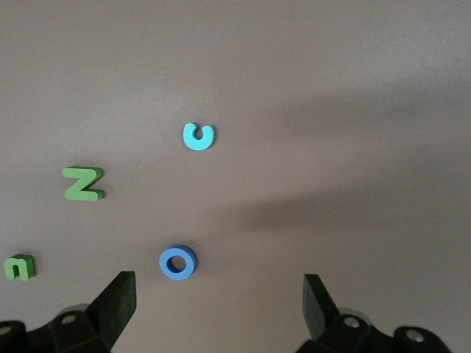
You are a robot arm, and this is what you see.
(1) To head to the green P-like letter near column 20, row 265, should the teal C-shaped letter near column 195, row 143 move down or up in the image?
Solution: down
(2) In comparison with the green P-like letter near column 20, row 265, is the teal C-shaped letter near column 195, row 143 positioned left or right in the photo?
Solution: right
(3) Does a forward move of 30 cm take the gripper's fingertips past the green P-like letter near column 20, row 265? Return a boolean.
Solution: True
